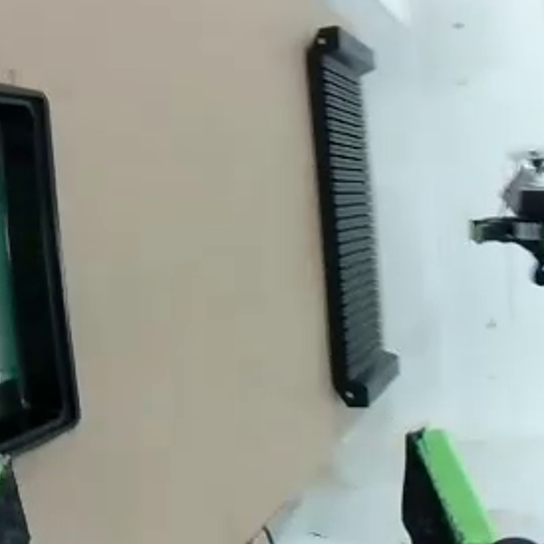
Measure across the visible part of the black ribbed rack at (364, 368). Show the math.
Physical size ≈ 46.5 cm
Opposite edges: (337, 29), (367, 403)
Size in pixels = √((367 - 337)² + (403 - 29)²) = 375 px
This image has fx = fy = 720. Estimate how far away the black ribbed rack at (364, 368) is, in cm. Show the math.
Depth = focal length × physical size / size in pixels = 720 × 46.5 / 375 = 89.3 cm
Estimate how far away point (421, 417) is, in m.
2.038
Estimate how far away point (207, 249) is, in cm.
60.2
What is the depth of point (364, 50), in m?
0.949
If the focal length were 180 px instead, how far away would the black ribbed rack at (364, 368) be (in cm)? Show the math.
Depth = focal length × physical size / size in pixels = 180 × 46.5 / 375 = 22.3 cm
